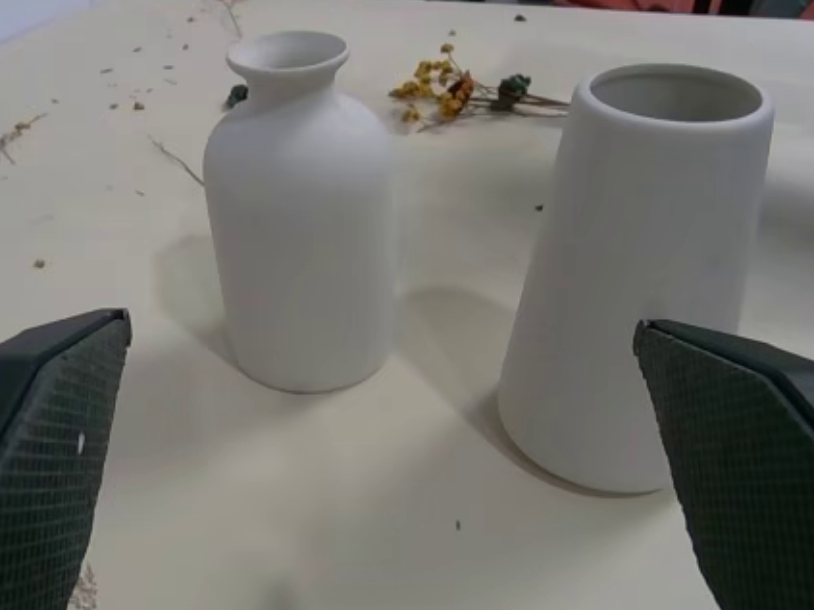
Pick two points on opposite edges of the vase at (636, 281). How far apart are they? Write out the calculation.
True size ≈ 14.5 cm
Edges: (584, 486), (692, 67)
Apparent size = sqrt((692 - 584)^2 + (486 - 67)^2) = 433 px
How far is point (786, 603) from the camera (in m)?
0.07
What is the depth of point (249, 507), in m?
0.28
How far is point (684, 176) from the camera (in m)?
0.21
